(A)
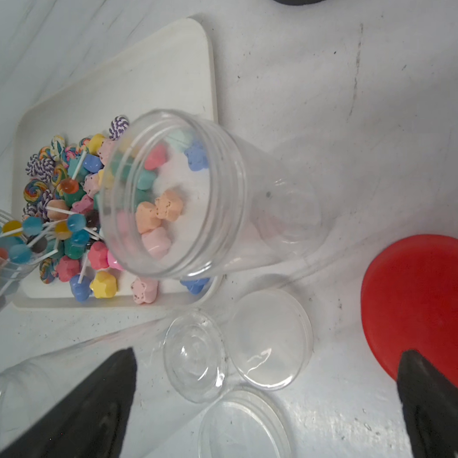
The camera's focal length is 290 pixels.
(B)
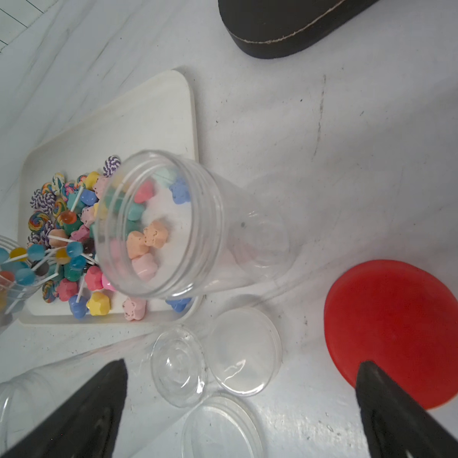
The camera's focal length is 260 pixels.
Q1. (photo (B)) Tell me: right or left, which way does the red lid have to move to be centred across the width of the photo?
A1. left

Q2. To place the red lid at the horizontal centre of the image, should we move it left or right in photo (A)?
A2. left

